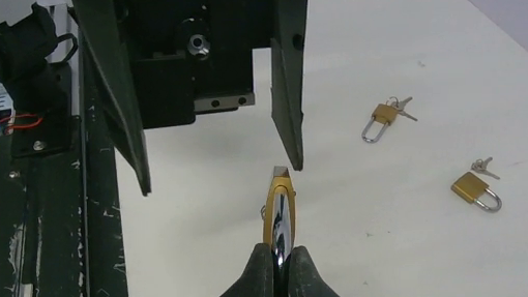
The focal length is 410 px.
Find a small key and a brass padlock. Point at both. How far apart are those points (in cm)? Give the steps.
Small key: at (479, 165), depth ≈ 53.5 cm
Brass padlock: at (470, 187), depth ≈ 50.0 cm
Difference across the image ≈ 4.3 cm
Depth difference = 53.5 − 50.0 = 3.5 cm
Total distance = √(difference across the image² + depth difference²) = √(4.3² + 3.5²) = 5.5 cm
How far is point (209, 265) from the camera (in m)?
0.434
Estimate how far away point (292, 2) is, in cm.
24.9
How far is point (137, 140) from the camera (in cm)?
22.8
